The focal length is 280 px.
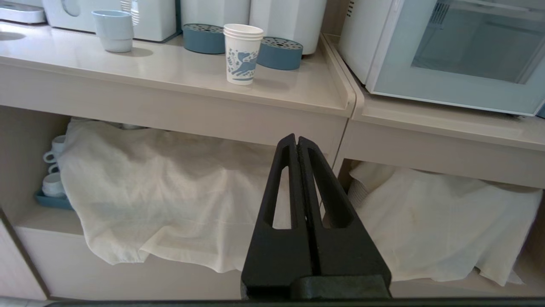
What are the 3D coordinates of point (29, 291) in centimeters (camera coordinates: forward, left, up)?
(92.6, 81.5, -45.2)

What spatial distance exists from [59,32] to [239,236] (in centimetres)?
68.3

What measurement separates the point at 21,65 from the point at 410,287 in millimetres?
1077

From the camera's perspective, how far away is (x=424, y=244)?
2.641 feet

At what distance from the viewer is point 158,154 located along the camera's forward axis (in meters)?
0.779

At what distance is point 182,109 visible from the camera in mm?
540

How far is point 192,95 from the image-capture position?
521 millimetres

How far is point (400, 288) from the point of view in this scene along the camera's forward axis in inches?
32.72

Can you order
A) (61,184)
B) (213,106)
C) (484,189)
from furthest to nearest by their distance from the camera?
1. (61,184)
2. (484,189)
3. (213,106)

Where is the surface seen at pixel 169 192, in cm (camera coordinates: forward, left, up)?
(78.3, 29.3, -10.4)

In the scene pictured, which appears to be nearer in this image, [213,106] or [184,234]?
[213,106]

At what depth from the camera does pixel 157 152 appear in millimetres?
783

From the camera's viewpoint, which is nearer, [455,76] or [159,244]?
[455,76]

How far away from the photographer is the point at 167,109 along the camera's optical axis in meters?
0.542

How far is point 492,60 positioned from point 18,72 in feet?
2.981

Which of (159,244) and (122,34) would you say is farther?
(159,244)

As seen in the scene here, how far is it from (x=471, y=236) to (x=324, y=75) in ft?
2.026

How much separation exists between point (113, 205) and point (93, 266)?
0.226 metres

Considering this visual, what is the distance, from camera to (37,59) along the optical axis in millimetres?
512

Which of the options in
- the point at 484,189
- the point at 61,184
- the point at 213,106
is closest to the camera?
the point at 213,106

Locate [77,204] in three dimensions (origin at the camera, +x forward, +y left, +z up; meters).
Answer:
(0.771, 0.546, -0.137)

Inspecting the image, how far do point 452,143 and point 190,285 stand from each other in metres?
0.824

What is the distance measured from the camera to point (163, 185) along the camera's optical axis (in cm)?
77.8
